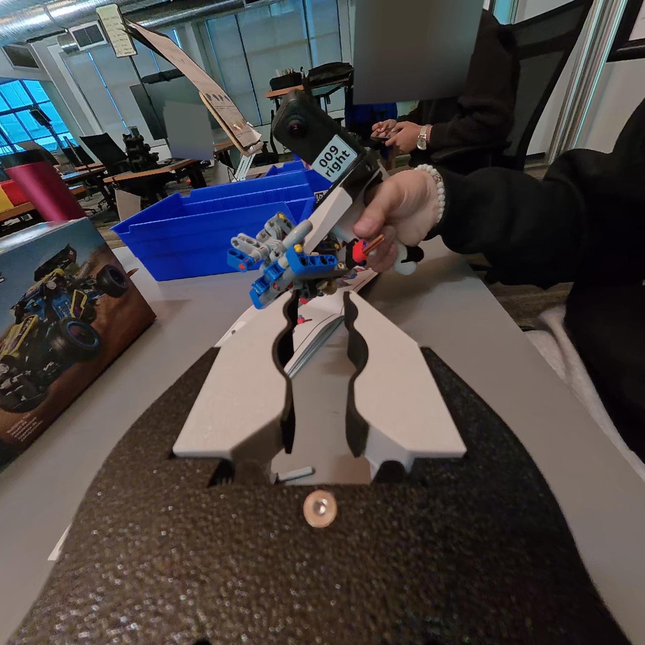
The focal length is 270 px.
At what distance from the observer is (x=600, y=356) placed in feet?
0.764

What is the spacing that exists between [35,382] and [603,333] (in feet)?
1.699

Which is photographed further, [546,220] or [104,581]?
[546,220]

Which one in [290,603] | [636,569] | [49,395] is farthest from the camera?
[49,395]

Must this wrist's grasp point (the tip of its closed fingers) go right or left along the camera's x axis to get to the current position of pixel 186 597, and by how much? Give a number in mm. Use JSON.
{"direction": "left", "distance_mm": 20}

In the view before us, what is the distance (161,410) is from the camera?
7.3 centimetres

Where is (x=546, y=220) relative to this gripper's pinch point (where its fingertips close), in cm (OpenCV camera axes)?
(22.6, -8.9, 12.1)

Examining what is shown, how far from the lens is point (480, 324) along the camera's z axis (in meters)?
0.271

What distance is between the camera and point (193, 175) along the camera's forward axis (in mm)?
3290

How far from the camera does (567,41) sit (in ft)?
2.672

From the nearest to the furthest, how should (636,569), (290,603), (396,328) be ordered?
(290,603)
(396,328)
(636,569)

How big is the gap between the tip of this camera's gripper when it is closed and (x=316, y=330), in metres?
0.133

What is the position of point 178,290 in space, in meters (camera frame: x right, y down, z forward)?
(-0.235, -0.052, 0.441)

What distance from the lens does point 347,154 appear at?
275 mm

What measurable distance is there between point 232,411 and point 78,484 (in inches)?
9.27

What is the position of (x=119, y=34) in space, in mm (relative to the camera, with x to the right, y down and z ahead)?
(-1907, -2703, 2536)

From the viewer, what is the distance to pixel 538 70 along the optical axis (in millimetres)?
892

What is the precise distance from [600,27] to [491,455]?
165.50 inches

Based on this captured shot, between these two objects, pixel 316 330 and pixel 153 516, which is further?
pixel 316 330

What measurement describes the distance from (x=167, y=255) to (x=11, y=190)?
1.819 metres

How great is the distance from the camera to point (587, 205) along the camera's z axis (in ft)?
0.880

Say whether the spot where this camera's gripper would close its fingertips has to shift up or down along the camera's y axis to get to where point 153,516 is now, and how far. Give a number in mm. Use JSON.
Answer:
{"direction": "down", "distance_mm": 52}

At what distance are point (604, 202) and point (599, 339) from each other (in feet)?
0.434

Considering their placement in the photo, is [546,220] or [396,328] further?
[546,220]

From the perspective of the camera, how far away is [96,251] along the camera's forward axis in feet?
0.991

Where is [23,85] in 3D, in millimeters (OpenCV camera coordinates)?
(-5522, -4370, 4990)

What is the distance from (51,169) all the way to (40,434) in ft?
1.503
